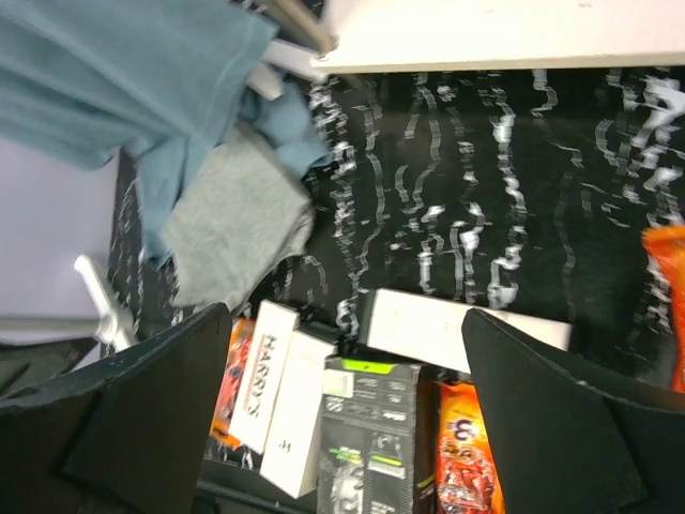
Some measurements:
**Given the orange pack located at (469, 489), is the white cardboard box located at (276, 320) left or right of it in the image?
1: left
2: right**
1

**Starting at the orange pack located at (469, 489) in the picture, would you move down or up to reach the white cardboard box located at (276, 320)?
1: up
2: down**
1

